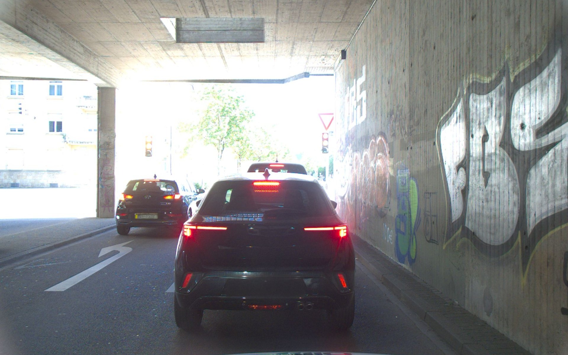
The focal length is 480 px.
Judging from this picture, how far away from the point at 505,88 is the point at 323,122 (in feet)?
50.1

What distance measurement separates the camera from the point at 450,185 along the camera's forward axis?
19.4 feet

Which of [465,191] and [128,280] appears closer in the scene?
[465,191]

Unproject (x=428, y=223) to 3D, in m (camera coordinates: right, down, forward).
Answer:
(1.94, 0.65, 6.63)

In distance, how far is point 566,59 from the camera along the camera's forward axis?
3.60 metres

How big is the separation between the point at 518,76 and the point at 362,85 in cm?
722

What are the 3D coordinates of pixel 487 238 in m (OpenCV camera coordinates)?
(2.02, 0.62, 4.84)

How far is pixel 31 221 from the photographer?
50.3 feet

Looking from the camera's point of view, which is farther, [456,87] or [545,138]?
[456,87]

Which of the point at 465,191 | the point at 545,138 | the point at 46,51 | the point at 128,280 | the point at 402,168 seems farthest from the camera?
the point at 46,51

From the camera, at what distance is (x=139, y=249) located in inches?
382

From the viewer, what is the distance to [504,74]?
14.9 feet

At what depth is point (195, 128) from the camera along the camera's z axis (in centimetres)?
5590

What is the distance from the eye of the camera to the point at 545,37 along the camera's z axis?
3.87 m

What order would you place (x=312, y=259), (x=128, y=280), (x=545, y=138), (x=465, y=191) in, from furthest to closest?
(x=128, y=280) > (x=465, y=191) > (x=312, y=259) > (x=545, y=138)

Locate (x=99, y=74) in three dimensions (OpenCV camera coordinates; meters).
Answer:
(-5.45, -2.75, 13.78)

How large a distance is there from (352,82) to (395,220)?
17.7 ft

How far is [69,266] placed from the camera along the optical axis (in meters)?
7.88

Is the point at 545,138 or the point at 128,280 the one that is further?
the point at 128,280

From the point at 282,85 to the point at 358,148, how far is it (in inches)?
269

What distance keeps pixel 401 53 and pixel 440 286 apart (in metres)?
3.77

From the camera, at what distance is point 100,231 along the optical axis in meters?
12.2

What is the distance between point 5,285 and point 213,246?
3.91 m
